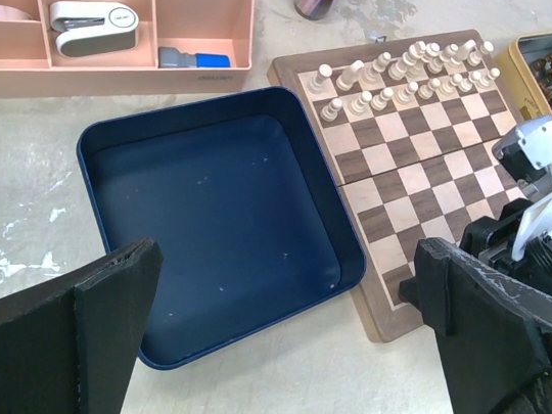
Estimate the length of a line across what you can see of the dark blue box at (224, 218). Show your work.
Real span ≈ 19.6 cm
Edge pixels: (188, 103), (259, 331)
Apparent span = √((259 - 188)² + (331 - 103)²) = 239 px
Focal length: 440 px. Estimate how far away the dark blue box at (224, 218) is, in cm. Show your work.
Distance = focal length × real span / apparent span = 440 × 19.6 / 239 = 36.1 cm
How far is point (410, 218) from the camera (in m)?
0.425
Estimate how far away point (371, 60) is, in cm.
47.6
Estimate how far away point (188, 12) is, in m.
0.398
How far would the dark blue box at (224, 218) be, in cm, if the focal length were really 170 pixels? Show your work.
Distance = focal length × real span / apparent span = 170 × 19.6 / 239 = 13.9 cm
